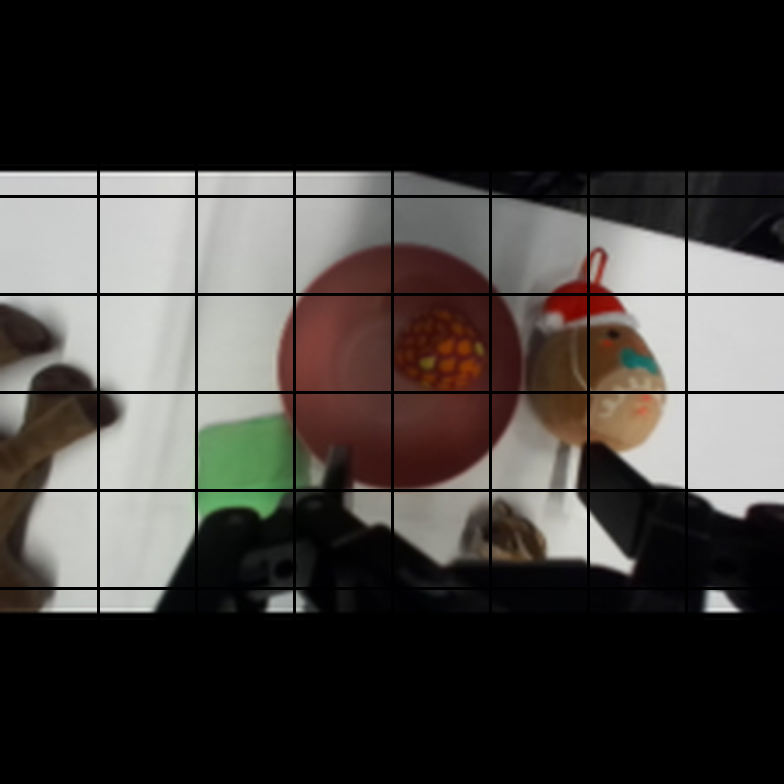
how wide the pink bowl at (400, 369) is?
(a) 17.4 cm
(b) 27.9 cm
(a) 17.4 cm
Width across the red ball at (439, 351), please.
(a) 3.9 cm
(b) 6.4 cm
(b) 6.4 cm
